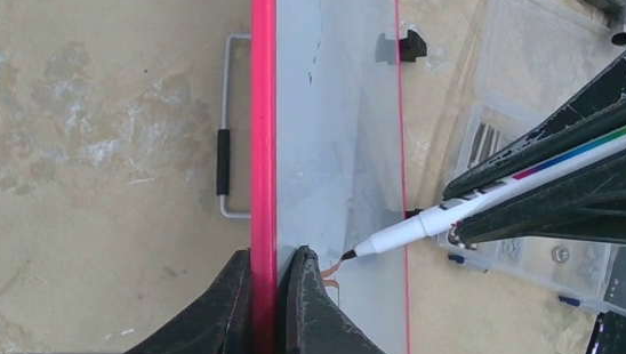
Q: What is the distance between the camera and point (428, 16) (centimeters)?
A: Its depth is about 46.0 centimeters.
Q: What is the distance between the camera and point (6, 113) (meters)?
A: Looks like 0.361 meters.
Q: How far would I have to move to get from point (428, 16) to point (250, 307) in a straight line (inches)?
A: Close to 16.0 inches.
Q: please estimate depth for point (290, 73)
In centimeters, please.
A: About 14.3 centimeters.
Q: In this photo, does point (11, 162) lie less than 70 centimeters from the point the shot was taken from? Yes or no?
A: yes
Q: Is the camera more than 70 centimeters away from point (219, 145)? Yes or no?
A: no
